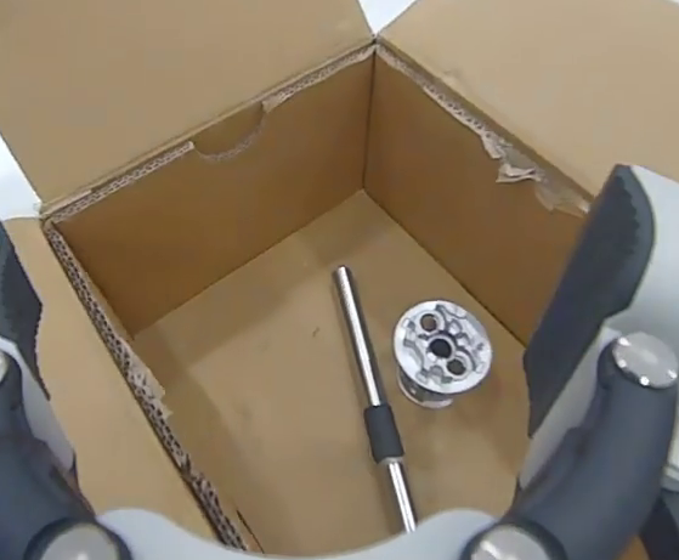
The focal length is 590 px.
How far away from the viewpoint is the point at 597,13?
0.32 metres

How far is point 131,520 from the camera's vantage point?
0.222 feet

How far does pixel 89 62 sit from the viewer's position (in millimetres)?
287

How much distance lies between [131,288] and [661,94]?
0.33 m

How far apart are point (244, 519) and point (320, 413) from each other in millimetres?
73

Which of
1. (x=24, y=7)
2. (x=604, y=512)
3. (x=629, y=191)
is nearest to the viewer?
(x=604, y=512)

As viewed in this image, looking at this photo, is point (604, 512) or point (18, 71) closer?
point (604, 512)

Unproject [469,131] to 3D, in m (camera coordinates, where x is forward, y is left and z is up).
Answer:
(0.340, -0.076, 0.082)

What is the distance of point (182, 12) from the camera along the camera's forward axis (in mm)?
302

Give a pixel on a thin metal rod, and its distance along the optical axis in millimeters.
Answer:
[360, 343], 416 millimeters

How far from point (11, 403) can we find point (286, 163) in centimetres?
32.6

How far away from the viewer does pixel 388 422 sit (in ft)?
1.28

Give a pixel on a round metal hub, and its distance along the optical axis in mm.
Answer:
[441, 354], 374 mm

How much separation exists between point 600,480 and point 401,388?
0.35 meters

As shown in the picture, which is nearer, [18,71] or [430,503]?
[18,71]

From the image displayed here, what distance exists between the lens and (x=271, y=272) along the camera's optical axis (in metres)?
0.46

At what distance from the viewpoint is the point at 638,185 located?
9.4 cm

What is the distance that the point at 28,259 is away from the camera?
0.28 m

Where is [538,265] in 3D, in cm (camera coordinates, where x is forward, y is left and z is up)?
(36.6, -12.0, 0.5)
